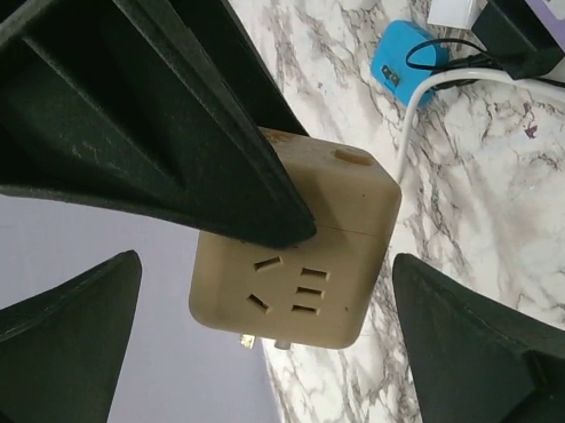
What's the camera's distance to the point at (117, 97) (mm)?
104 mm
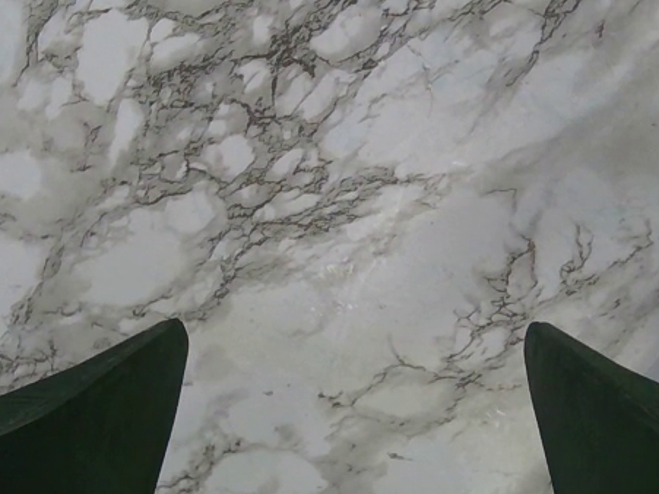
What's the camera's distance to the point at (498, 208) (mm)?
284 mm
